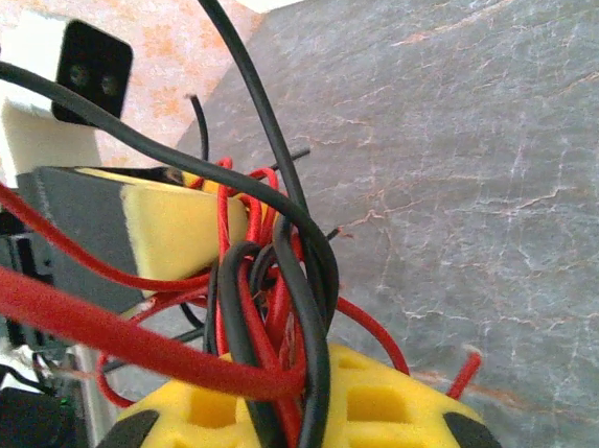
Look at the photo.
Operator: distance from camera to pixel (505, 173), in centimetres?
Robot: 20.9
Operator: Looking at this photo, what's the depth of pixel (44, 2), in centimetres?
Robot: 54.9
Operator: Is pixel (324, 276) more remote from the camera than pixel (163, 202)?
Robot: No
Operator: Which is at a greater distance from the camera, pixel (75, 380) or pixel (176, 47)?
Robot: pixel (176, 47)
